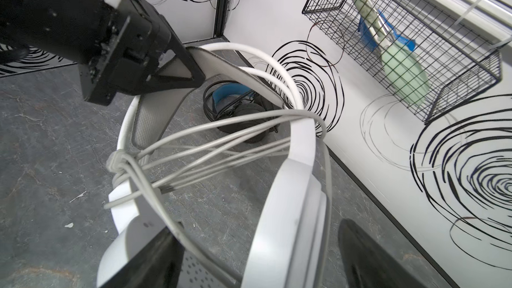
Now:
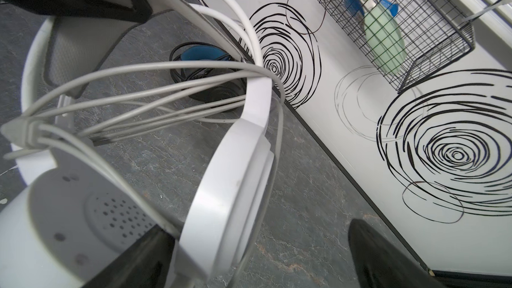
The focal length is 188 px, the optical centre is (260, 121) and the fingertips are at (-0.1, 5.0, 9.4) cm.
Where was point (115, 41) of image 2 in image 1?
[178, 104]
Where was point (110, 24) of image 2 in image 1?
[176, 93]
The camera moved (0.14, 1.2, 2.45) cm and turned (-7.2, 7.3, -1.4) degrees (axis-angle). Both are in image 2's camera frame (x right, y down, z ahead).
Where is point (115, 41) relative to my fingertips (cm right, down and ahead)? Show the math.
Match in image 1: (178, 104)
Lens distortion: small, but non-square pixels can throw off triangulation
Depth by eye ~ 16.9 cm
Right of the camera ~ -13.1 cm
Down from the camera ~ -6.8 cm
Offset = (right, down, depth) - fingertips = (-13.1, -6.8, 16.9) - (-0.1, 5.0, 9.4) = (-13.0, -11.8, 7.5) cm
Between the fingers? no
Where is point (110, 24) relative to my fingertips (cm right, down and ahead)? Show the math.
Match in image 1: (176, 93)
Lens distortion: small, but non-square pixels can throw off triangulation
Depth by eye ~ 16.1 cm
Right of the camera ~ -12.9 cm
Down from the camera ~ -7.8 cm
Offset = (right, down, depth) - fingertips = (-12.9, -7.8, 16.1) - (-0.1, 5.0, 9.4) = (-12.8, -12.8, 6.7) cm
Between the fingers? no
